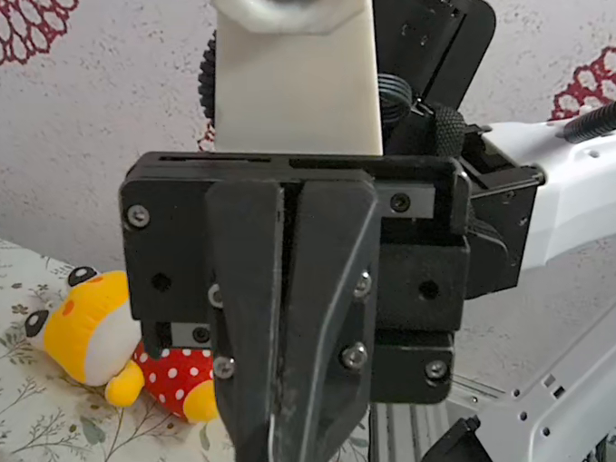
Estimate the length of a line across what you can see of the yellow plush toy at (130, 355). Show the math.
True size ≈ 16.1 cm
Edge pixels: (67, 296), (200, 421)
Size in pixels = √((200 − 67)² + (421 − 296)²) = 183 px
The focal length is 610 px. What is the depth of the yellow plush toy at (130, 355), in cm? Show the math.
Distance = focal length × true size ÷ size in pixels = 610 × 16.1 ÷ 183 = 53.7 cm
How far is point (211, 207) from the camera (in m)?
0.151
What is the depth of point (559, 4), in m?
0.602
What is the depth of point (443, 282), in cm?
17.4
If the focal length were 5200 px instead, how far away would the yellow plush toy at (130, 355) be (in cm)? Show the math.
Distance = focal length × true size ÷ size in pixels = 5200 × 16.1 ÷ 183 = 457.5 cm
